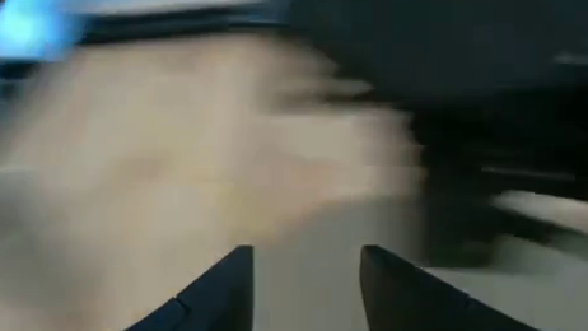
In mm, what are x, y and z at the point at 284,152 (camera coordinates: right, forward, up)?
(-11, 433, 13)

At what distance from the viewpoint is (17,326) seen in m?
0.31

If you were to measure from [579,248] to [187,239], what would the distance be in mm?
316

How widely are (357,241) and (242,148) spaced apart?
6.64 inches

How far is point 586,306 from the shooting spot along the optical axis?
288 millimetres

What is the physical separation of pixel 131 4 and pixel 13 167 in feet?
1.32

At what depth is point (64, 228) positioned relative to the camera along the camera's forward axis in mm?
381

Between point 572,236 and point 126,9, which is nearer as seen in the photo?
point 572,236

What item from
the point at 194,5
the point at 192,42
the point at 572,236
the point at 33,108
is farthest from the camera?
the point at 194,5

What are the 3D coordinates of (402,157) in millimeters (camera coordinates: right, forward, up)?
(106, 414, 8)

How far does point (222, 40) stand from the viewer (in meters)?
0.63

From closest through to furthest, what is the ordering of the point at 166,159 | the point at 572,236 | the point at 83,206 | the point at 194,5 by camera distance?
the point at 572,236
the point at 83,206
the point at 166,159
the point at 194,5

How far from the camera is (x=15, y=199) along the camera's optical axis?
0.42 metres

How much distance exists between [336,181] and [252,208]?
8.4cm

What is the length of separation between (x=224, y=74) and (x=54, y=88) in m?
0.25

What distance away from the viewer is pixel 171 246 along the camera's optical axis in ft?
1.17

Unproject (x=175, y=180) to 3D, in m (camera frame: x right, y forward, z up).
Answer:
(-0.123, 0.417, -0.015)

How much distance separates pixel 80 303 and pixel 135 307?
49 millimetres

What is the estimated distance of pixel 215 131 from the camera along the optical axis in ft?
1.54

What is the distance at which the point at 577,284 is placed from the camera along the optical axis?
0.30 metres

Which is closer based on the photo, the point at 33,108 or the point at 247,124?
the point at 247,124

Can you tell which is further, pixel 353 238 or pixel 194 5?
pixel 194 5

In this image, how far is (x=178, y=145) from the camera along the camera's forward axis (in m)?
0.46
